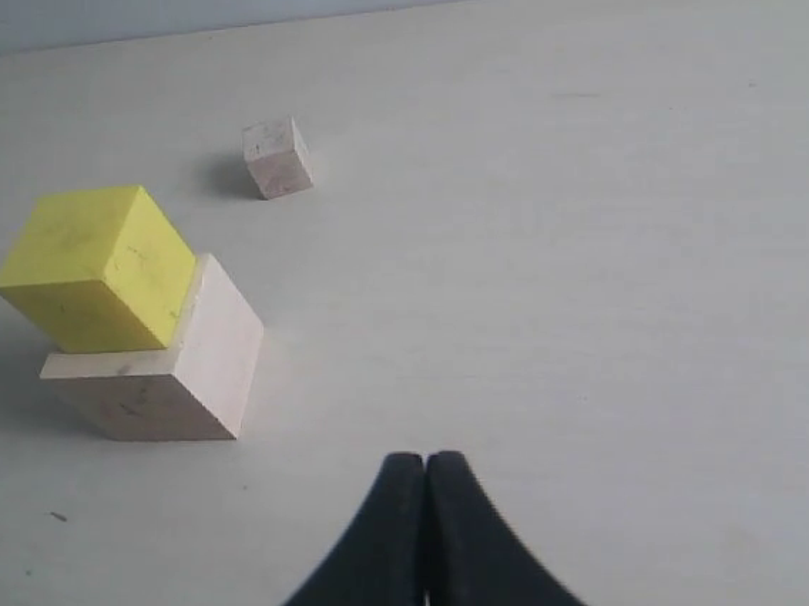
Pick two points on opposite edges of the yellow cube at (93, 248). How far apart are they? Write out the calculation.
Physical span ≈ 8.4 cm
Opposite edges: (91, 191), (99, 352)
Apparent span = √((99 − 91)² + (352 − 191)²) = 161 px
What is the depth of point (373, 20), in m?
0.650
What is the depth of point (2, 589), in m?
0.403
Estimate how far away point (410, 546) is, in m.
0.087
